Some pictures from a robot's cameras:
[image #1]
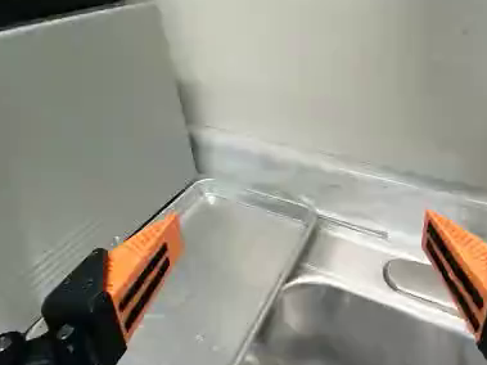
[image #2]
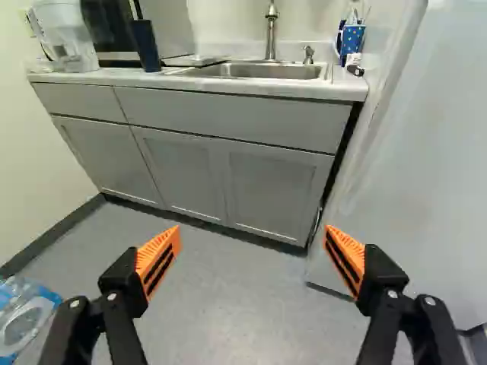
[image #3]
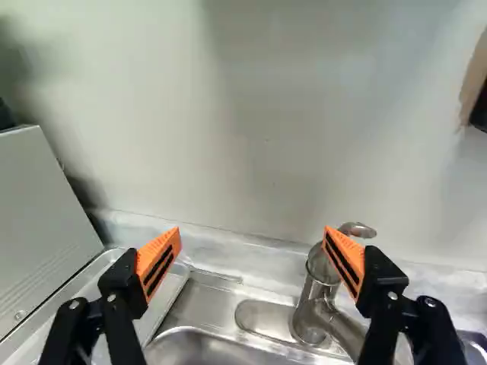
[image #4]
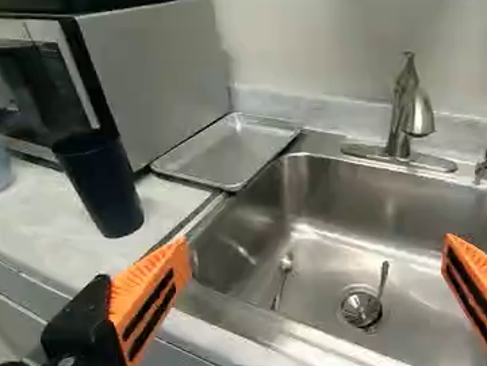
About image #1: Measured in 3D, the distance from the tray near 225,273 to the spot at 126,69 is 0.301 m.
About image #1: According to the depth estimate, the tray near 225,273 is 0.459 m from the camera.
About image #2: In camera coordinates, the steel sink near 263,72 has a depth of 0.942 m.
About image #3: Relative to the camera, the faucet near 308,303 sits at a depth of 0.256 m.
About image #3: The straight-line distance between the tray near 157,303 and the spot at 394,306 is 0.407 m.
